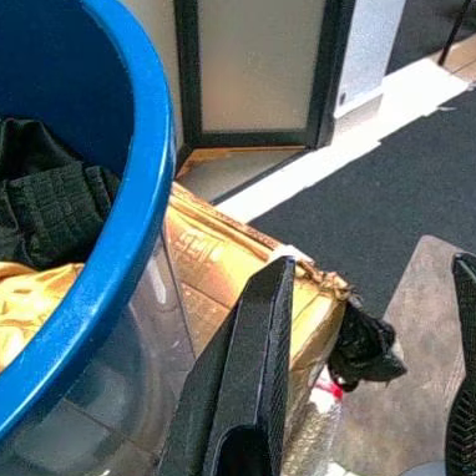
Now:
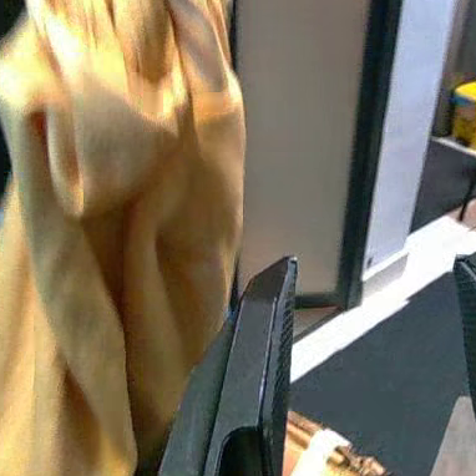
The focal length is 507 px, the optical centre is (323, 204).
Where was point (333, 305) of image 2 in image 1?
[302, 145]
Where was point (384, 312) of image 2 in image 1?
[355, 152]
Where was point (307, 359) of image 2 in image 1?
[272, 197]
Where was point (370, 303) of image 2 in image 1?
[341, 142]
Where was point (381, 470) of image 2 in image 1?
[344, 284]
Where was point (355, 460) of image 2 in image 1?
[317, 273]
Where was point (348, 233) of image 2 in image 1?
[321, 65]
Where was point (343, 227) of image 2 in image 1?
[316, 57]
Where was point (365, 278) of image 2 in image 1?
[337, 116]
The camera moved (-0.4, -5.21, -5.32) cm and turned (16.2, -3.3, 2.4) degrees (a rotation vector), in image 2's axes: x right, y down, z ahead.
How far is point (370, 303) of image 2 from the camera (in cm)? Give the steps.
Same point in image 1: (341, 142)
Lens distortion: small
Without the rotation = (341, 142) rotated by (-16.2, 3.3, -2.4) degrees = (371, 285)
Parallax in y = 285 - 303 = -18 px
Pixels from centre = 285 - 204 = 81 px
Depth = (focal length × move down - pixels from centre × move ahead) / parallax = (507 × (-5.21) - 81 × (-5.32)) / (-18) = (-2641.47 - (-430.92)) / (-18) = -2210.55 / (-18) = 122.8 cm
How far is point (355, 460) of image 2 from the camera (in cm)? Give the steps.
Same point in image 1: (317, 273)
Lens distortion: small
Without the rotation = (317, 273) rotated by (-16.2, 3.3, -2.4) degrees = (353, 429)
Parallax in y = 429 - 460 = -31 px
Pixels from centre = 429 - 204 = 225 px
Depth = (focal length × move down - pixels from centre × move ahead) / parallax = (507 × (-5.21) - 225 × (-5.32)) / (-31) = (-2641.47 - (-1197)) / (-31) = -1444.47 / (-31) = 46.6 cm
